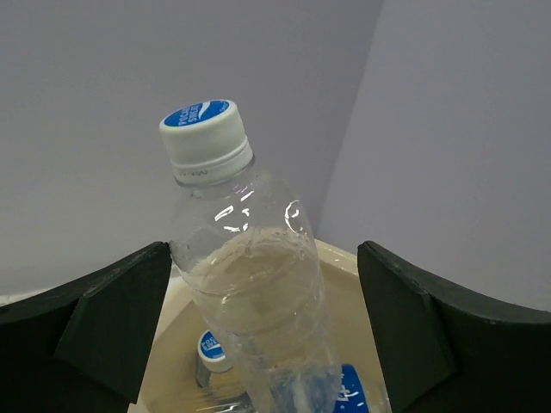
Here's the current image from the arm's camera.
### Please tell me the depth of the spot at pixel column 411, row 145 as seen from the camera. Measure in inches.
around 18.5 in

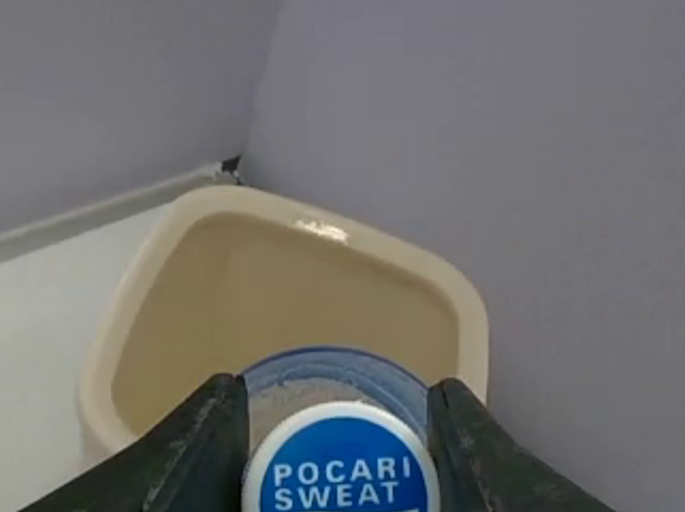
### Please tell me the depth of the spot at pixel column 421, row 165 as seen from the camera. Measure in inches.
around 29.4 in

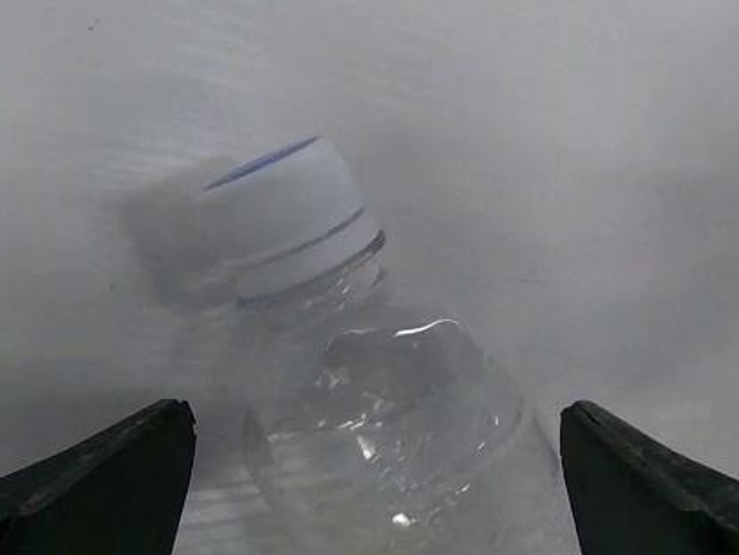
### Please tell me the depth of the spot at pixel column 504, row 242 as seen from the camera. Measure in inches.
around 7.9 in

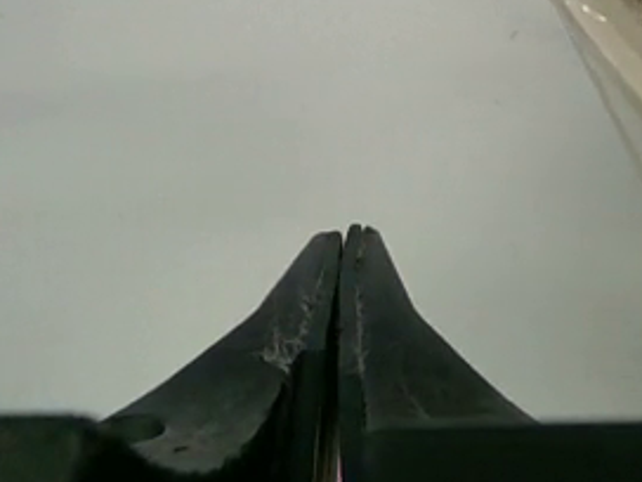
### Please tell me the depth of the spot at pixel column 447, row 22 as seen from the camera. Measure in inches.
around 23.8 in

